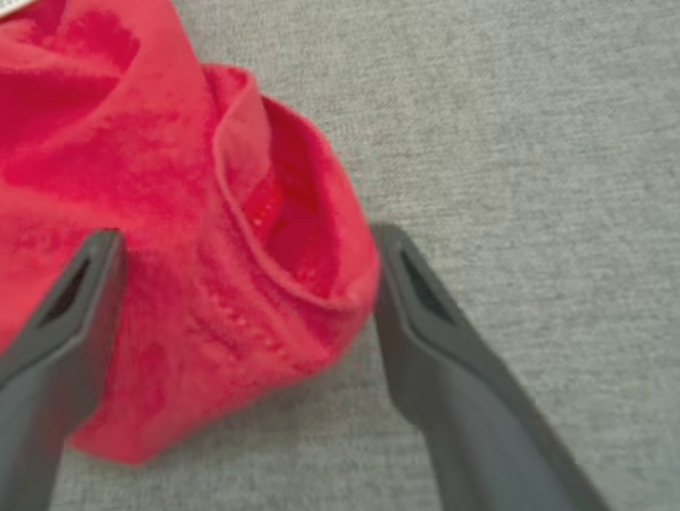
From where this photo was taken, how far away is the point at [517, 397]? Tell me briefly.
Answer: From the viewpoint of this photo, the point at [517, 397] is 0.080 metres away.
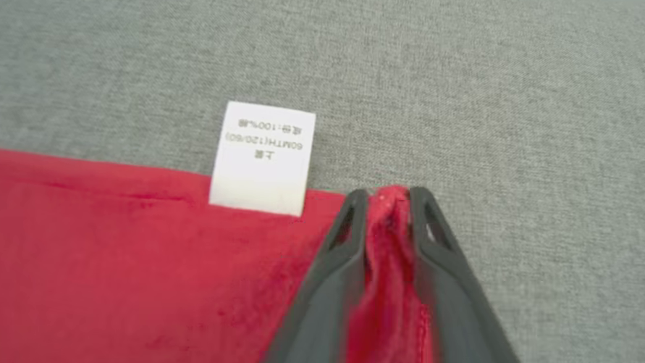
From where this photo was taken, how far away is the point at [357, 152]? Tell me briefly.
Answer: From the viewpoint of this photo, the point at [357, 152] is 0.124 metres away.
